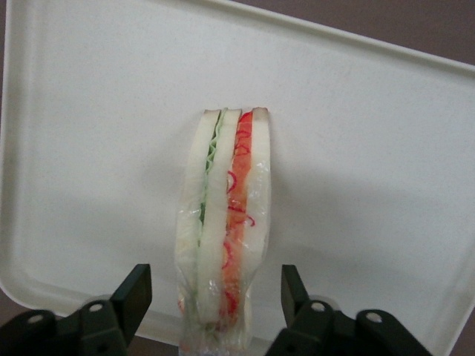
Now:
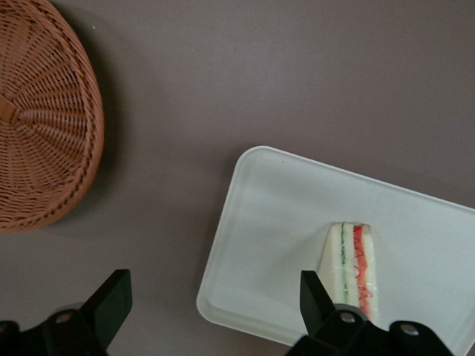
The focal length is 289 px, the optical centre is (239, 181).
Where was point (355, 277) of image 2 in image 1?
[227, 190]
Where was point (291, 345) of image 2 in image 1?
[168, 341]
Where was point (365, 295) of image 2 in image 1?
[239, 221]
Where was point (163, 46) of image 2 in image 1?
out of view
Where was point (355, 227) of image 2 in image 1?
[243, 115]
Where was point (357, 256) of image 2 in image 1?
[236, 156]
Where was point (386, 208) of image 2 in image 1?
[296, 78]
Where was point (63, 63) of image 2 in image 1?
out of view
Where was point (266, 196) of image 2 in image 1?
[85, 70]
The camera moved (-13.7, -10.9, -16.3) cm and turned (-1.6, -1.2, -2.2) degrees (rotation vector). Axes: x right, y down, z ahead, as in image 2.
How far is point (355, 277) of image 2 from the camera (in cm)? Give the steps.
In image 1: (227, 190)
Lens distortion: small
Without the rotation = (227, 190) rotated by (1.6, 1.2, 2.2) degrees = (233, 182)
Parallax in x = 233 - 355 = -122 px
Pixels from centre = 233 - 239 = -6 px
Depth = (focal length * move right - pixels from centre * move ahead) / parallax = (289 * (-13.7) - (-6) * (-16.3)) / (-122) = (-3959.3 - 97.8) / (-122) = -4057.1 / (-122) = 33.3 cm
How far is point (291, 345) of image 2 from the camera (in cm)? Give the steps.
In image 1: (168, 341)
Lens distortion: small
Without the rotation = (168, 341) rotated by (1.6, 1.2, 2.2) degrees = (170, 327)
Parallax in x = 170 - 291 = -121 px
Pixels from centre = 170 - 239 = -69 px
Depth = (focal length * move right - pixels from centre * move ahead) / parallax = (289 * (-13.7) - (-69) * (-16.3)) / (-121) = (-3959.3 - 1124.7) / (-121) = -5084 / (-121) = 42.0 cm
